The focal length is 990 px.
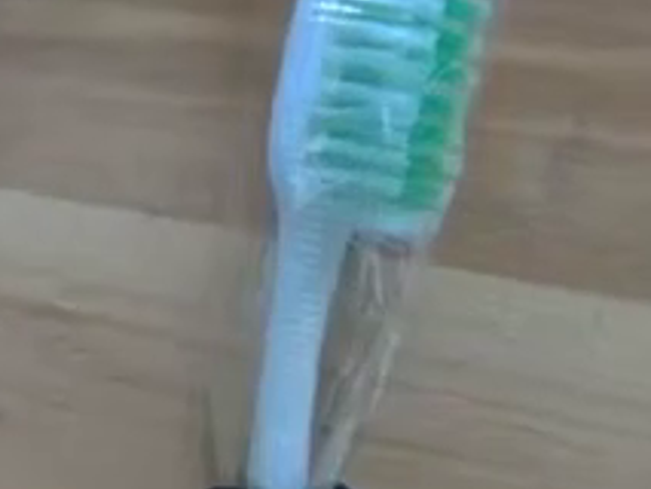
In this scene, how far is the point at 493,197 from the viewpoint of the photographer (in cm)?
8.9

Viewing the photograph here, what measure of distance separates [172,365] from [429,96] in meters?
0.033

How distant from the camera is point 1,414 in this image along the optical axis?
92 mm

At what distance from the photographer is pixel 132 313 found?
0.296 ft

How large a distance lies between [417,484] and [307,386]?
0.014m

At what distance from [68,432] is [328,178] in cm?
3.5

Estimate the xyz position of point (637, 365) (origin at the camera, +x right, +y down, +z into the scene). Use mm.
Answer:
(28, 11, 94)

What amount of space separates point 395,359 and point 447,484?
13 mm

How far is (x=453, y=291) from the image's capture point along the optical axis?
0.090 meters

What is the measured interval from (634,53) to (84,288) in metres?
0.052

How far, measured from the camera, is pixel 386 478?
9.2 centimetres

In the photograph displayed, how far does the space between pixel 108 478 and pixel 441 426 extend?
0.106 ft

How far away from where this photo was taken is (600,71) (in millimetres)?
90

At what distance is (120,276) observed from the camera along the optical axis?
0.294ft

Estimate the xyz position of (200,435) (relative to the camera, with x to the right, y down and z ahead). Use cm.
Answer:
(-1.2, 1.8, 9.3)

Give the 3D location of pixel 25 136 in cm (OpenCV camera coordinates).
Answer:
(-2.7, -1.0, 8.7)

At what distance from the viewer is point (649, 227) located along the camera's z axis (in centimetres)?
9.2

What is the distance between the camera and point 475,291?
0.295ft
